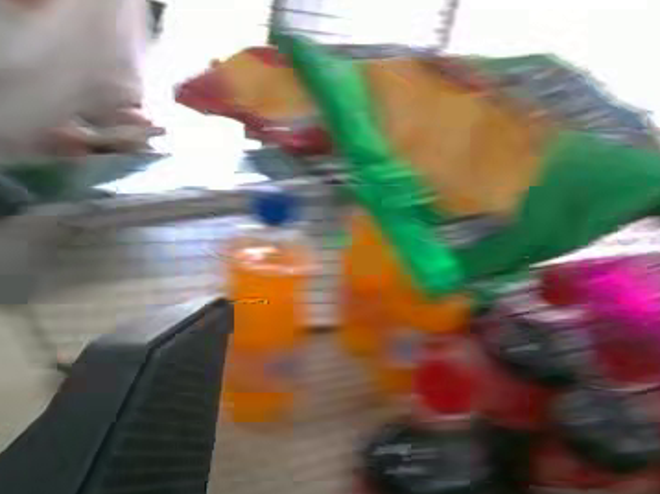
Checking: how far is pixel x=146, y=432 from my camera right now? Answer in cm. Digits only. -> 7.2
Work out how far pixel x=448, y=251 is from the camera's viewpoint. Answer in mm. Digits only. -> 247
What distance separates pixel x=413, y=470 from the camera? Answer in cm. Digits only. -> 30.4
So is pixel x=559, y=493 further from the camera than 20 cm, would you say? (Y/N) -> Y
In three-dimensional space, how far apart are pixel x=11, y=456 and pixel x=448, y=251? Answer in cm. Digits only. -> 19.4
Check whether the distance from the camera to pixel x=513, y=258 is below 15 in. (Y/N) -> Y
